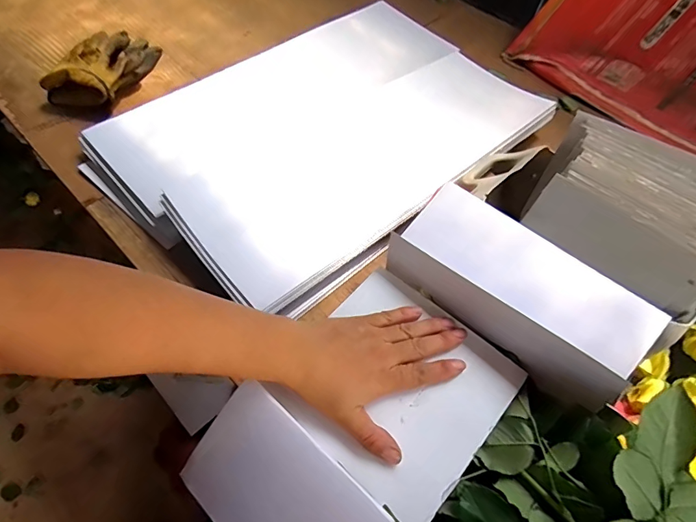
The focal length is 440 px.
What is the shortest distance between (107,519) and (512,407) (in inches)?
47.35

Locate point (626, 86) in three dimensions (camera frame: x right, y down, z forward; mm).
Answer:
(521, -328, 861)

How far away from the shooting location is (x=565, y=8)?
914mm

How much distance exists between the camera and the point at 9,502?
3.660ft

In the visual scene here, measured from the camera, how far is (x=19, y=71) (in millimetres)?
753

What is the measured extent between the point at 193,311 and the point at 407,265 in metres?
0.21

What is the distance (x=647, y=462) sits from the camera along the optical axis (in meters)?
0.30

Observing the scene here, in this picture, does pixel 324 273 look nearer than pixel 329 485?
No

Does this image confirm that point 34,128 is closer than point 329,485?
No

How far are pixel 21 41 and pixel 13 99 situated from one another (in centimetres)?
17.5

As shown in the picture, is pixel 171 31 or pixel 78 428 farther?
pixel 78 428

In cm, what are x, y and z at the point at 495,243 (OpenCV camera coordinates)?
(12.7, -1.5, 38.8)

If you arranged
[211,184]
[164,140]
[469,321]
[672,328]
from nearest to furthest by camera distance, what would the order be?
[469,321] → [672,328] → [211,184] → [164,140]

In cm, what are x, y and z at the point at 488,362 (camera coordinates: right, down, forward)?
(11.7, 8.6, 37.1)

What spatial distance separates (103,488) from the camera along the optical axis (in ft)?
3.71

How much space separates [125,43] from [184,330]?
70.3cm

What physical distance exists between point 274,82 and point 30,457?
1.24m

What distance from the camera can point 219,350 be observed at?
0.917 feet

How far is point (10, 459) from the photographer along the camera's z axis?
115.5 cm

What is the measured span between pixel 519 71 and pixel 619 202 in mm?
510

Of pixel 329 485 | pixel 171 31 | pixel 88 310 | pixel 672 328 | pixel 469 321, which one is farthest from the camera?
pixel 171 31

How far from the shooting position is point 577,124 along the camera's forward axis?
554mm

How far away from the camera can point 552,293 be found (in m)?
0.37
